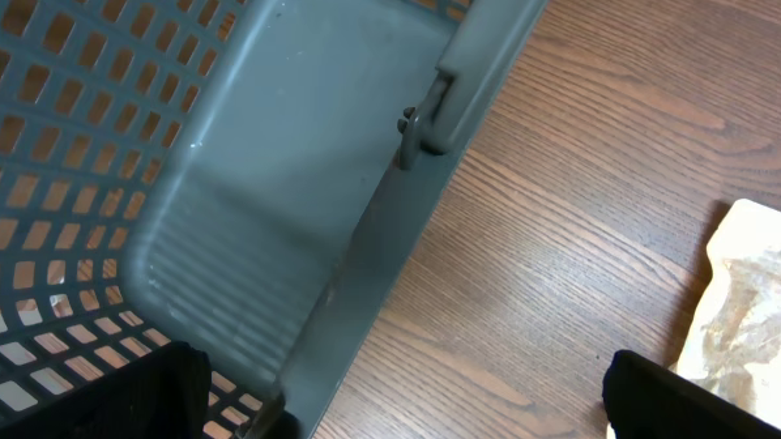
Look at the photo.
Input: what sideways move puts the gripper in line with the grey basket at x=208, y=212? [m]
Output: Left by 0.182 metres
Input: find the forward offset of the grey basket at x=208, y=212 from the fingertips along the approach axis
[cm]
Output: 28.8 centimetres
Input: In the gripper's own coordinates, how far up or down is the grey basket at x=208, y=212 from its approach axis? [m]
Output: Down by 0.097 metres
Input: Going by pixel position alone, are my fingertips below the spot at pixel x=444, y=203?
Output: Yes
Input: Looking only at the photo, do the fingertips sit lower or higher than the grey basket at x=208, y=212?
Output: Lower
